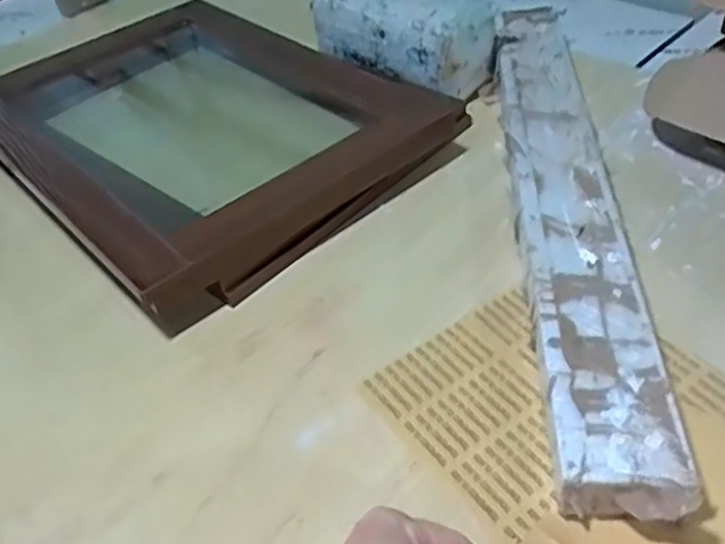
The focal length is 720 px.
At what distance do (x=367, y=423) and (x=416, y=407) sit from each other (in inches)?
1.47

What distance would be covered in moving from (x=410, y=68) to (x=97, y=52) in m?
0.40

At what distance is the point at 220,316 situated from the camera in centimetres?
61.7

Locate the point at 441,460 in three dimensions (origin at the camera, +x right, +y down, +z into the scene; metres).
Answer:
(0.053, 0.127, 0.490)

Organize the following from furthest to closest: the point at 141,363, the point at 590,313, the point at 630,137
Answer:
1. the point at 630,137
2. the point at 141,363
3. the point at 590,313

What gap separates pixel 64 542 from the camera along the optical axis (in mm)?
475

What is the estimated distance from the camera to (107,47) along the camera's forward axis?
89.7 centimetres

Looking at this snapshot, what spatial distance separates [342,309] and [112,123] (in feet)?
1.76

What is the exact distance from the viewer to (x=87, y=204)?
2.140 feet

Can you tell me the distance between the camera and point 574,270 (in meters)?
0.56

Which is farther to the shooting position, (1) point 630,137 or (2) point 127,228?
(1) point 630,137

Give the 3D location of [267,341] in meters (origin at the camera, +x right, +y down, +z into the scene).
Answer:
(-0.077, 0.057, 0.589)

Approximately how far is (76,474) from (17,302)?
219 millimetres

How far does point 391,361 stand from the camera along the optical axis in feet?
1.85

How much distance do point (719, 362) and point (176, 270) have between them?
1.362 ft

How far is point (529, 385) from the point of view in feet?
1.76

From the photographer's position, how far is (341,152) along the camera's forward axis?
662mm

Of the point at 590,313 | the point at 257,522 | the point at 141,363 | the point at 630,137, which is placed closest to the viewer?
the point at 257,522

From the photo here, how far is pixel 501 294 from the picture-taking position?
24.17 inches

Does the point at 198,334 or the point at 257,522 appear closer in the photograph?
the point at 257,522

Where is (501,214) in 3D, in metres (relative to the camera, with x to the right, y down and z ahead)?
(0.133, -0.055, 0.688)

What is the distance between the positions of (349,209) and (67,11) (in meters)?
0.74

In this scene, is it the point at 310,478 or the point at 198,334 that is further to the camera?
the point at 198,334
